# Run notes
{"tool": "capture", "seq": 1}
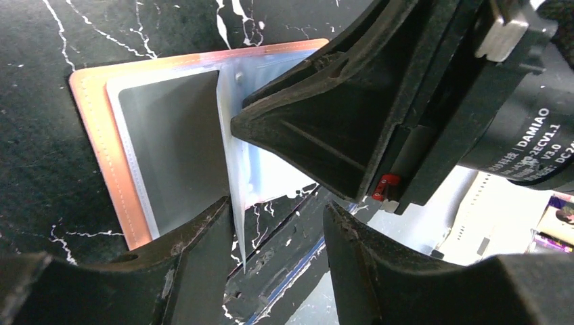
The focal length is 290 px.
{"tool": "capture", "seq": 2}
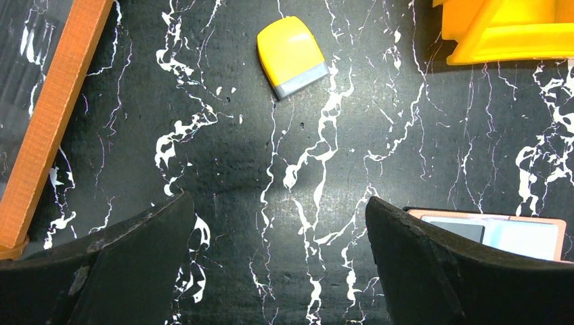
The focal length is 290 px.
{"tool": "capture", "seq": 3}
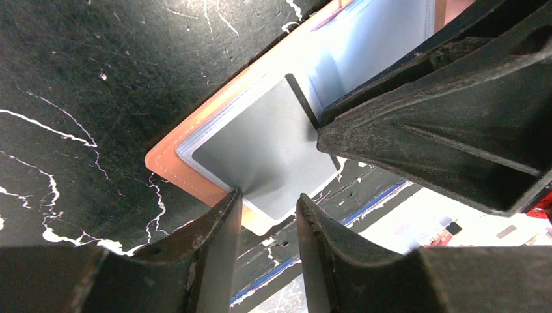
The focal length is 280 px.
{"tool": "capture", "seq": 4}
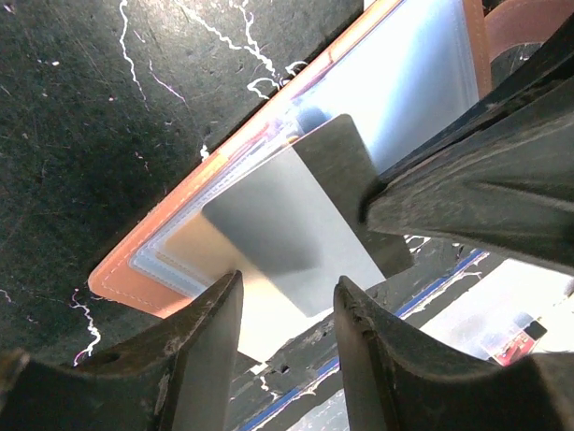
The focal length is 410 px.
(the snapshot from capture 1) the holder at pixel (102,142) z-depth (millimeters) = 127
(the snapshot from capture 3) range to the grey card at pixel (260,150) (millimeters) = 137
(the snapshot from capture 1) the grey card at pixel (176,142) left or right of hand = left
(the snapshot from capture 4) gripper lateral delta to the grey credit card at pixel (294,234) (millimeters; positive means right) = 4
